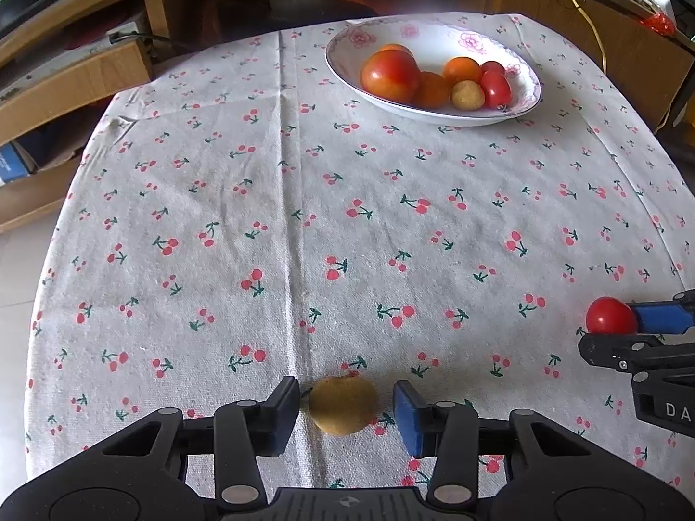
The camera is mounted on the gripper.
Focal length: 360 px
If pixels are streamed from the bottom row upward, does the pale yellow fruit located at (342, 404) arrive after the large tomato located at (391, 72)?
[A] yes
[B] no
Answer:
[B]
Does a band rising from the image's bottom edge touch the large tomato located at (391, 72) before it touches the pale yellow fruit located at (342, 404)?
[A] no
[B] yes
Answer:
[A]
